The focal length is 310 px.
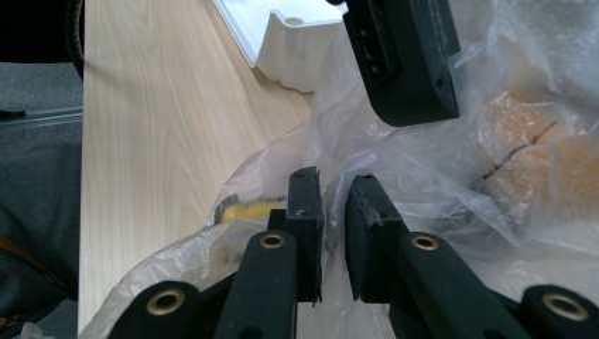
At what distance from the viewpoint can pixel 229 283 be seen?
0.216 feet

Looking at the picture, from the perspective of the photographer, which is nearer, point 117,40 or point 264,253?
point 264,253

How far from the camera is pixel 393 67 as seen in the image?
0.088m

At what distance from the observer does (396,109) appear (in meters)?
0.096

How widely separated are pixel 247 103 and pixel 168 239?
6.14 inches

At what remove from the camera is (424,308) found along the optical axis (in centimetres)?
5.5

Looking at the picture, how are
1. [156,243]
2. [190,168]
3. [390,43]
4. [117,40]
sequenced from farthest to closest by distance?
1. [117,40]
2. [190,168]
3. [156,243]
4. [390,43]

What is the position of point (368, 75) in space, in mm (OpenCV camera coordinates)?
(22, -29, 96)

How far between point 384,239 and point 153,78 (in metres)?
0.325

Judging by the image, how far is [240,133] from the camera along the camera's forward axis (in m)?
0.281

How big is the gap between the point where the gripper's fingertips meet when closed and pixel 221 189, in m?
0.136

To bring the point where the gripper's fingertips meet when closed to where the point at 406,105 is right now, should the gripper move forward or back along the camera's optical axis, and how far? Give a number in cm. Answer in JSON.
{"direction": "back", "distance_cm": 2.0}

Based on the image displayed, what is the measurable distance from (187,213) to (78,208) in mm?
199

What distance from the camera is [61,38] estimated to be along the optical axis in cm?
107.7

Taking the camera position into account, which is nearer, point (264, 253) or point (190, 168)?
point (264, 253)

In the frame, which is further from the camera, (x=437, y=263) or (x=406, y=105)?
(x=406, y=105)

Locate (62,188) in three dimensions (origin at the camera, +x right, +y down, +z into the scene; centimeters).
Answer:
(-26.4, 2.1, 34.0)

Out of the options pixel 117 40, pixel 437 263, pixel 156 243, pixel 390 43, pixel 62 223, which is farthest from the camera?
pixel 117 40

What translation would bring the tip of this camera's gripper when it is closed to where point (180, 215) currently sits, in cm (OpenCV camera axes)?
(-9.5, 2.7, 11.0)

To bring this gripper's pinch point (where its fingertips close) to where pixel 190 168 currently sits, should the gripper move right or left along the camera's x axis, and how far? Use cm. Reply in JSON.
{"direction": "left", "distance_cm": 9.8}

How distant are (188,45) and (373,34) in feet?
1.111

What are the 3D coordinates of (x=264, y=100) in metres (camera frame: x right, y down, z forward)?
(-0.035, -0.070, 0.313)

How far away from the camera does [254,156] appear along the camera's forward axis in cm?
24.5

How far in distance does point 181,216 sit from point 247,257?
175 millimetres

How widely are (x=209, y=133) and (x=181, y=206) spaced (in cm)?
7.9

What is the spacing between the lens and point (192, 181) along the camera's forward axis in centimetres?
24.2

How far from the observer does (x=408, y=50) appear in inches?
3.27
